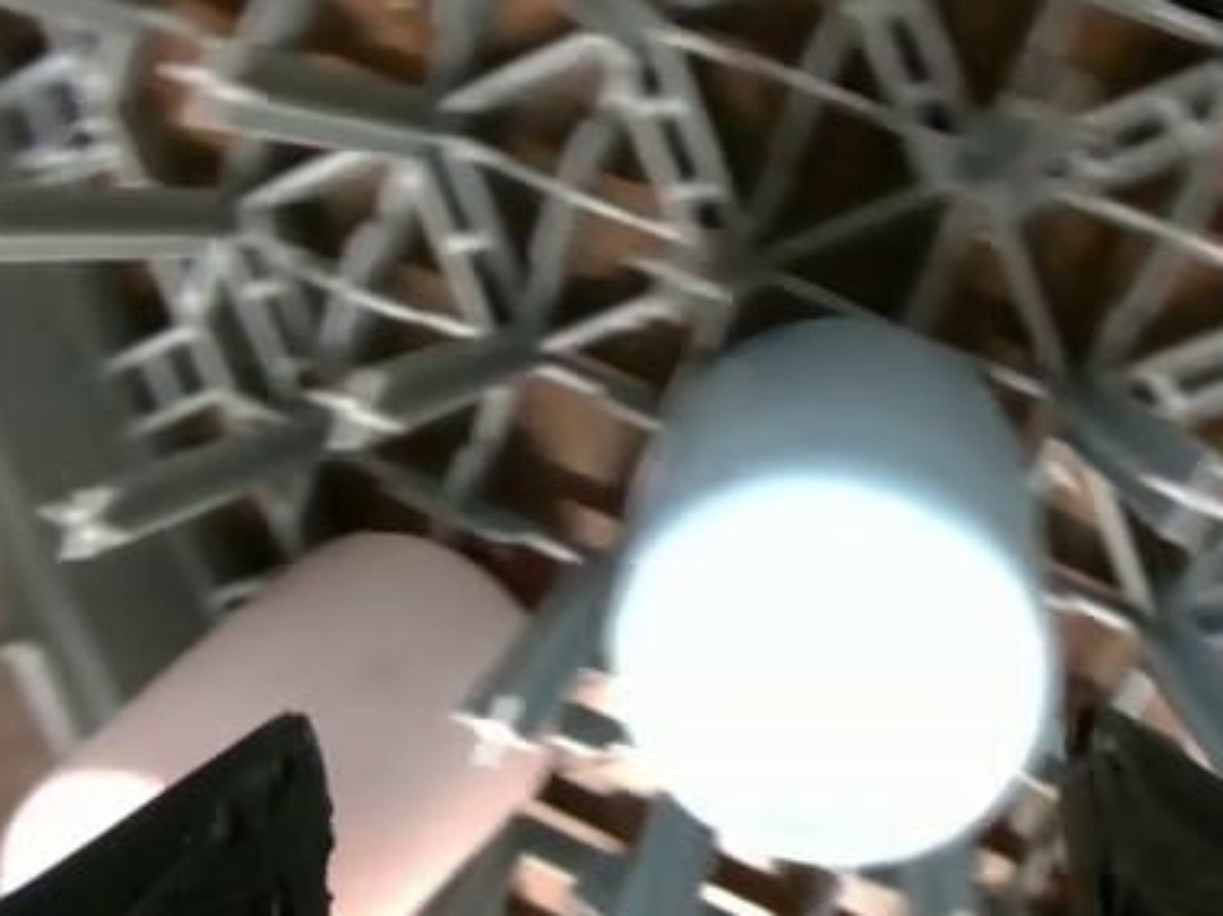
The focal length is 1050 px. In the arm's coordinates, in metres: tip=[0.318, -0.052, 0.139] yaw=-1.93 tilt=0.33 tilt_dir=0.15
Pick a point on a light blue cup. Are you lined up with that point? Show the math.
Light blue cup: pixel (830, 601)
Going straight down, the gripper lands at: (730, 629)
Error right in the image ~ 0.013 m
Error up in the image ~ 0.005 m
Image right, in the arm's axes = (cos(yaw), sin(yaw)) = (cos(-1.93), sin(-1.93)) = (-0.352, -0.936)
Image up, in the arm's axes = (-sin(yaw), cos(yaw)) = (0.936, -0.352)
Move = error right * image right + error up * image up = 0.013 * (-0.352, -0.936) + 0.005 * (0.936, -0.352) = (0.000, -0.014) m
New position = tip + move = (0.318, -0.052) + (0.000, -0.014) = (0.318, -0.066) m
Length of the move = sqrt(0.000**2 + (-0.014)**2) = 0.014 m
Lined up (within 0.02 m)? 0.014 < 0.02, so yes
